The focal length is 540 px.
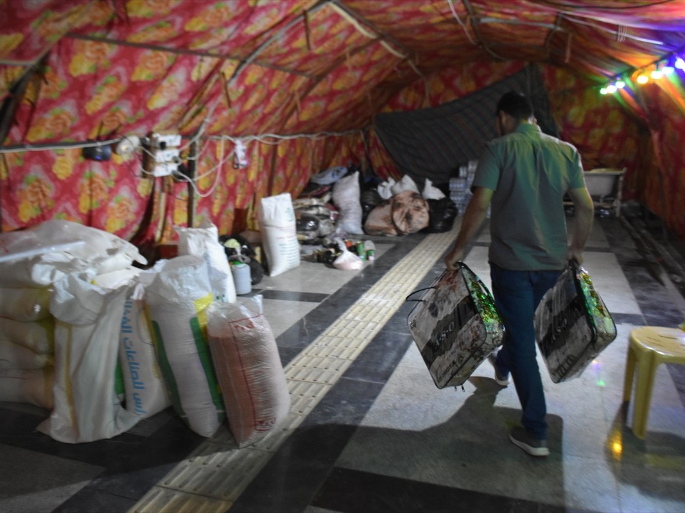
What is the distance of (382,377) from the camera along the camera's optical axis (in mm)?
2864

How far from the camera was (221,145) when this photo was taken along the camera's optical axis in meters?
5.24

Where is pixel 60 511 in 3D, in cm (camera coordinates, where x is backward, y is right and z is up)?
(-188, -99, -89)

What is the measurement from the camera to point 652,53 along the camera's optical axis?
371cm

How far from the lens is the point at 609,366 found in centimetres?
293

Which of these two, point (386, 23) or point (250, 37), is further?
point (386, 23)

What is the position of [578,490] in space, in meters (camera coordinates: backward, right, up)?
(-1.93, 0.85, -0.84)

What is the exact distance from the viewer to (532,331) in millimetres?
2142

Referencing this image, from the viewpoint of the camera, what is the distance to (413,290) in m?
4.36

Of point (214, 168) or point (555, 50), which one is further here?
point (555, 50)

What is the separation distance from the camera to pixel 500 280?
218 cm

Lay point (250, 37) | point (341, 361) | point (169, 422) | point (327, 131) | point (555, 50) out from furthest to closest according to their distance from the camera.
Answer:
point (327, 131) > point (555, 50) > point (250, 37) > point (341, 361) > point (169, 422)

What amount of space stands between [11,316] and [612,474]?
271 centimetres

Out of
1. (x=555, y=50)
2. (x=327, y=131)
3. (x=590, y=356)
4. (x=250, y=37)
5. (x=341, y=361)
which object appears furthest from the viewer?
(x=327, y=131)

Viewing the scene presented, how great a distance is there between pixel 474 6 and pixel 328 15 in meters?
1.26

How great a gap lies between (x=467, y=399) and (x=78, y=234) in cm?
239

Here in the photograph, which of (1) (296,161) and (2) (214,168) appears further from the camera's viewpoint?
(1) (296,161)

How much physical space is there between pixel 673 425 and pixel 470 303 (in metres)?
1.19

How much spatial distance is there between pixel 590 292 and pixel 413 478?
0.98 metres

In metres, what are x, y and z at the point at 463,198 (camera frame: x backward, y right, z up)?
(-8.59, 1.93, 0.93)

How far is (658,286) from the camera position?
430cm

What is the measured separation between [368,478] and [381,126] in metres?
7.75

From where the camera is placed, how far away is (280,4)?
139 inches
